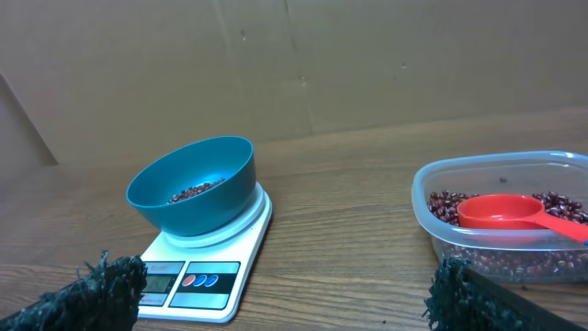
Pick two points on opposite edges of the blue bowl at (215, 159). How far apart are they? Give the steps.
Actual size ≈ 13.7 cm
Edge pixels: (141, 213), (254, 163)
Size in the image = sqrt((254 - 141)^2 + (213 - 163)^2) = 124 px
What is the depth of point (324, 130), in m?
0.639
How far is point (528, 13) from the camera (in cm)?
45.9
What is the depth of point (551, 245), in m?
0.209
